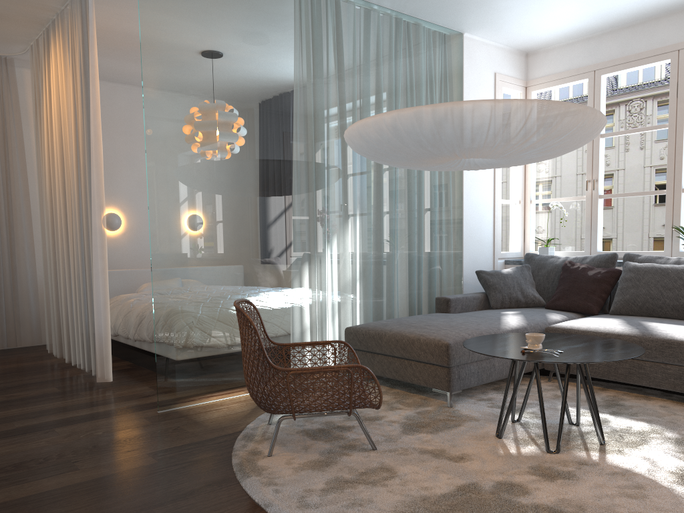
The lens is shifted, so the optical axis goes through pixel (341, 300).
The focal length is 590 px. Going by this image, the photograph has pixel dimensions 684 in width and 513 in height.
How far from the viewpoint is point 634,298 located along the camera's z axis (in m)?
4.22

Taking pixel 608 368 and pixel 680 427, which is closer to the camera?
pixel 680 427

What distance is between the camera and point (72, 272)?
15.1 feet

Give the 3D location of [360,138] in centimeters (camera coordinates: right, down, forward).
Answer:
(10, -88, 322)

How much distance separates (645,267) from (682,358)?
1.07m

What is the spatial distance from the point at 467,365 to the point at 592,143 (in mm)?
2867

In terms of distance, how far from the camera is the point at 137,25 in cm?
481

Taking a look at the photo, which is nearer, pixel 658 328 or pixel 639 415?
pixel 639 415

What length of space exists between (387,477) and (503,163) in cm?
202

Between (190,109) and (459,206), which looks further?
(459,206)

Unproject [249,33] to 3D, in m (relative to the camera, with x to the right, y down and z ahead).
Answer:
(-0.59, -1.72, 3.79)

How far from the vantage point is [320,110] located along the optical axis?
4.19 m

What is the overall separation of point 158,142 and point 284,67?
108 centimetres

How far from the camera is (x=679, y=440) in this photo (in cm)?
288

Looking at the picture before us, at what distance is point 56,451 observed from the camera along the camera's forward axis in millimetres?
2903

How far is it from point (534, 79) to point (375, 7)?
200 centimetres

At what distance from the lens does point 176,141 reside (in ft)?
11.6

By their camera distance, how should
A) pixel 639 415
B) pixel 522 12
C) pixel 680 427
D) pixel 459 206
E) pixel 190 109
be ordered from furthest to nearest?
pixel 459 206
pixel 522 12
pixel 190 109
pixel 639 415
pixel 680 427

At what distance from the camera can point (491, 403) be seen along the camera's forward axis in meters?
3.59

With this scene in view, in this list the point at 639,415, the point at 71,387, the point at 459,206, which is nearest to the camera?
the point at 639,415

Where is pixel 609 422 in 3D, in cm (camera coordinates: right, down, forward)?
(144, 65, 318)

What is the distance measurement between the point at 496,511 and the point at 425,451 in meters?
0.65

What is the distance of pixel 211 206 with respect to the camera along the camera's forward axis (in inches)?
146
